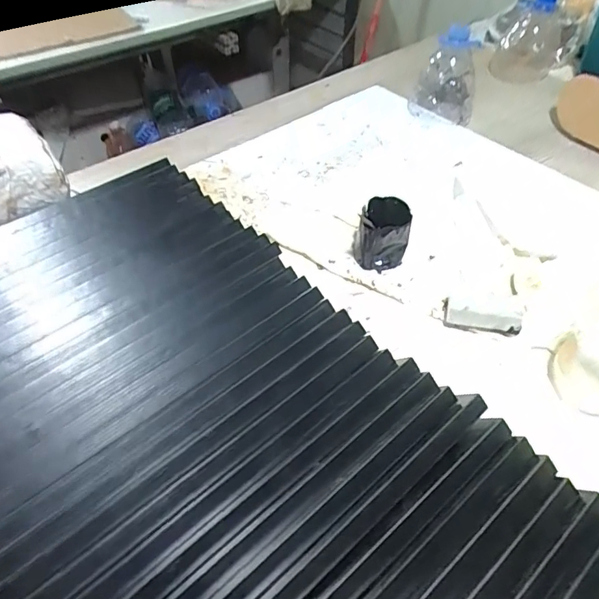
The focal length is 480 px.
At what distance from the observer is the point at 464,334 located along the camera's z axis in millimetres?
484

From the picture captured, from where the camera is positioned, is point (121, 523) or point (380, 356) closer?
point (121, 523)

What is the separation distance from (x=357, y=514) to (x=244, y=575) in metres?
0.08

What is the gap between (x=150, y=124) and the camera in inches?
73.68

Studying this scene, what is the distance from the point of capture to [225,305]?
45.4cm

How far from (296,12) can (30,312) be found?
1.05 metres

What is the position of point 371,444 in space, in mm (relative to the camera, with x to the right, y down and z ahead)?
(54, 109, 358)

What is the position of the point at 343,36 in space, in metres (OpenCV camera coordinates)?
(0.131, -0.783, 1.428)

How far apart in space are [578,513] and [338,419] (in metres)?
0.17

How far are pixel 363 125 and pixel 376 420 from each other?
1.757 ft

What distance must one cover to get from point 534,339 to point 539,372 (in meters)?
0.03

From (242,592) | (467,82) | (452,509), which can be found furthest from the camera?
(467,82)

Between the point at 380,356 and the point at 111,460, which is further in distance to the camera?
the point at 380,356

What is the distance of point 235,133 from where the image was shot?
2.641ft

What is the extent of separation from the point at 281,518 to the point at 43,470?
0.18 meters

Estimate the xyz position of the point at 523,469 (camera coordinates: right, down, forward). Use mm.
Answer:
(162, 123, 345)

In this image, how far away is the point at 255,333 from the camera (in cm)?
41.5

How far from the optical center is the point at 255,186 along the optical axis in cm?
64.6

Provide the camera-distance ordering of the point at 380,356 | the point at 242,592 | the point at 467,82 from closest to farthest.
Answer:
the point at 242,592 → the point at 380,356 → the point at 467,82

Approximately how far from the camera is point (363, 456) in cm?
35.2

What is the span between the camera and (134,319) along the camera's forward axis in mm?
441

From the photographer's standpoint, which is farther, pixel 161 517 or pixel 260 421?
pixel 260 421

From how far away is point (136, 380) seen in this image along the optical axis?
1.277ft
